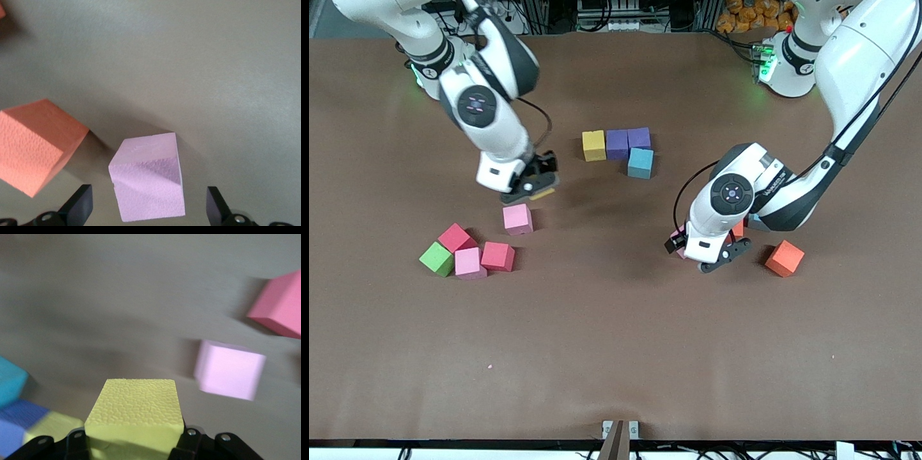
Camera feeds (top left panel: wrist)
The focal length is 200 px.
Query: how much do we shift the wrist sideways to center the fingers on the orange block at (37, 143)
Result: 9.5 centimeters left.
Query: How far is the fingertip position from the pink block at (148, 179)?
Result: 1.4 centimeters.
